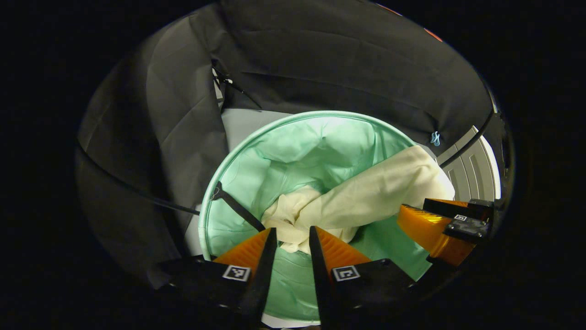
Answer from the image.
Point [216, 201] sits 156 millimeters from the camera.
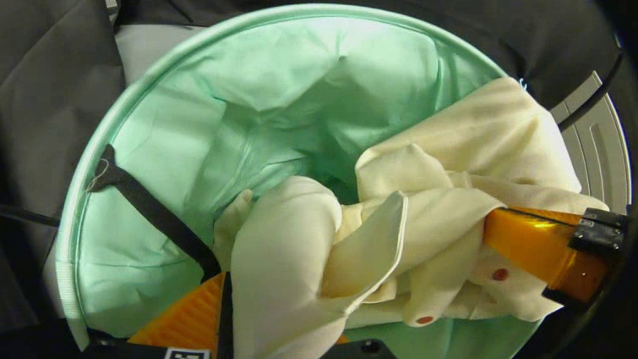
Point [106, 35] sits 399 millimeters from the camera.
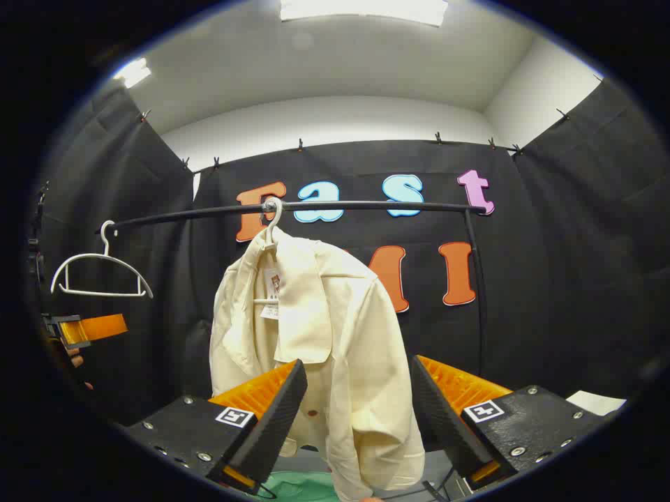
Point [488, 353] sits 817 millimeters from the camera.
